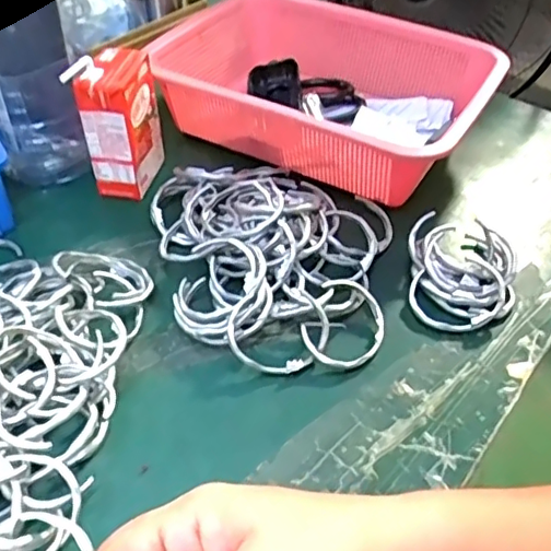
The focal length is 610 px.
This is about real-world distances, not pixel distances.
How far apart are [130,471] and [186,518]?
0.133 meters

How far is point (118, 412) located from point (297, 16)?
0.455 metres

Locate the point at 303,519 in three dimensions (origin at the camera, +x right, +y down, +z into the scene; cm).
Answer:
(1.1, 9.3, 23.4)

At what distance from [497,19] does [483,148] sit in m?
0.281

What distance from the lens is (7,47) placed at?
0.503 m

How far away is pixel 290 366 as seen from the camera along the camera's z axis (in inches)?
15.84

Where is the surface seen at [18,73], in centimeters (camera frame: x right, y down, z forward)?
(-21.9, -17.2, 51.6)

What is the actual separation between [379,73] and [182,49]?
20.4cm

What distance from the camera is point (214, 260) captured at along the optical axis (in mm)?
452

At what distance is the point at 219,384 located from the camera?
401 millimetres

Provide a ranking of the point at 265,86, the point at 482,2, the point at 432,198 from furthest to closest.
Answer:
the point at 482,2 > the point at 265,86 > the point at 432,198

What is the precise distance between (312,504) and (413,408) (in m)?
0.167

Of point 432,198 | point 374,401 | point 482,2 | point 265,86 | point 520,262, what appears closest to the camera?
point 374,401

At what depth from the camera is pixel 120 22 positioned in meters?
0.677

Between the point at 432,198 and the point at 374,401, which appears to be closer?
the point at 374,401

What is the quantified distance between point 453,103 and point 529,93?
166.2 centimetres

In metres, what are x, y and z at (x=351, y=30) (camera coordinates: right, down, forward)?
(0.078, -0.251, 0.622)

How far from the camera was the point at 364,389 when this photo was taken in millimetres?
400

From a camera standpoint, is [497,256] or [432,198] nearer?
[497,256]

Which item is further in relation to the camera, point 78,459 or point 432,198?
point 432,198

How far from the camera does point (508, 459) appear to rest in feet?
3.667

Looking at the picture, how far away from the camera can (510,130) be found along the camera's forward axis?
626 millimetres

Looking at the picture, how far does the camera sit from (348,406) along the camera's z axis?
39.1 centimetres
